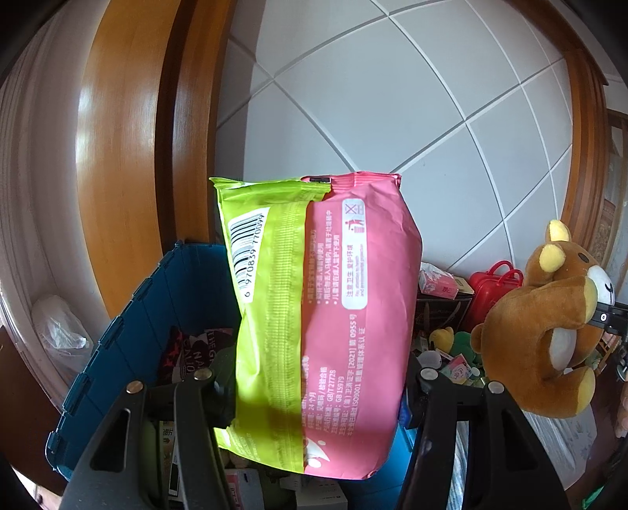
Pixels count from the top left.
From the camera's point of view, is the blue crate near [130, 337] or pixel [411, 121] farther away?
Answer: pixel [411, 121]
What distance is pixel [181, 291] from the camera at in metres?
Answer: 0.507
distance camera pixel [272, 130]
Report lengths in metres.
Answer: 0.558
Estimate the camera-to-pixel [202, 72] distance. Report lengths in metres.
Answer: 0.377
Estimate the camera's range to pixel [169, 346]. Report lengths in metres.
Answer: 0.396
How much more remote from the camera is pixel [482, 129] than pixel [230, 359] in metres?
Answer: 0.481
